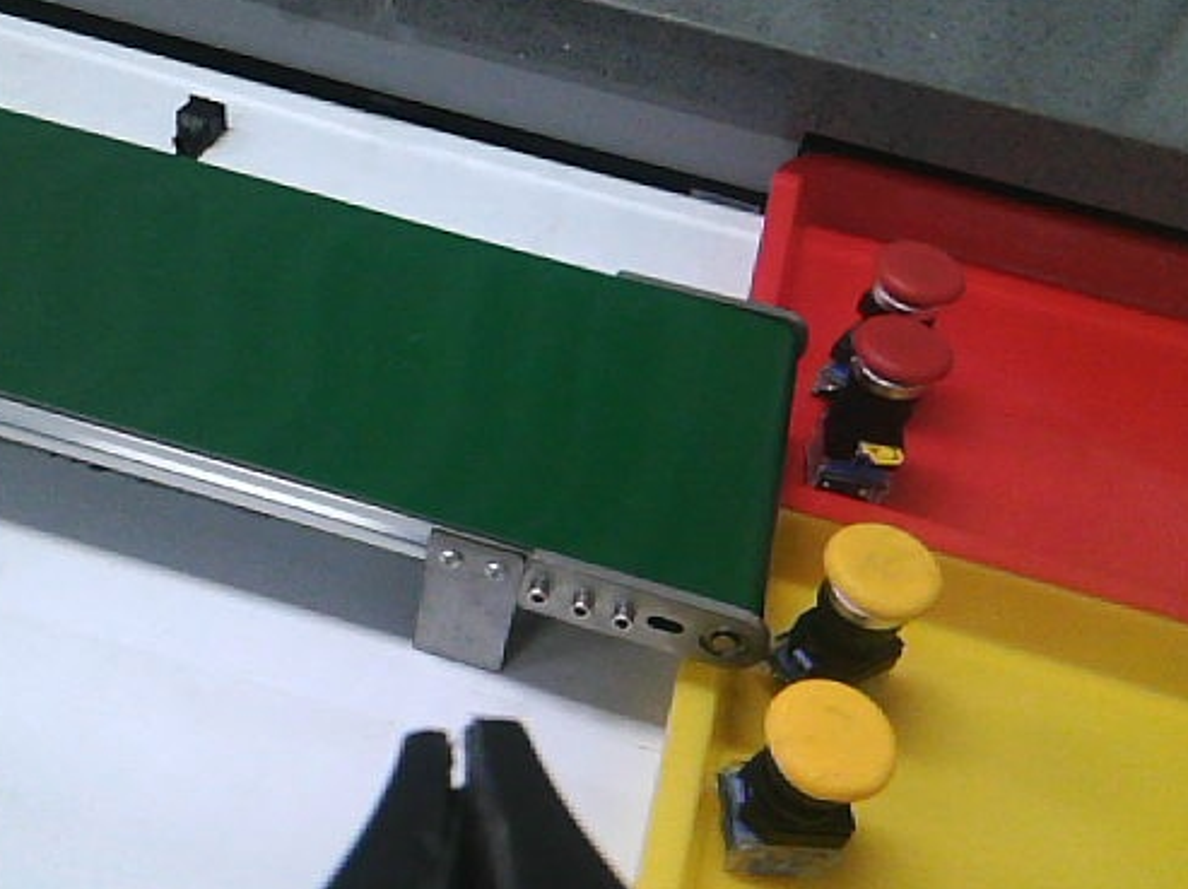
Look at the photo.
narrower than 80 mm, the red button at <907, 352>? Yes.
Which one is deeper in the image, the red tray or the red button at <907, 352>? red tray
will need to grip the yellow button at <827, 733>, how wide is it
(in millimeters) Just the number. 36
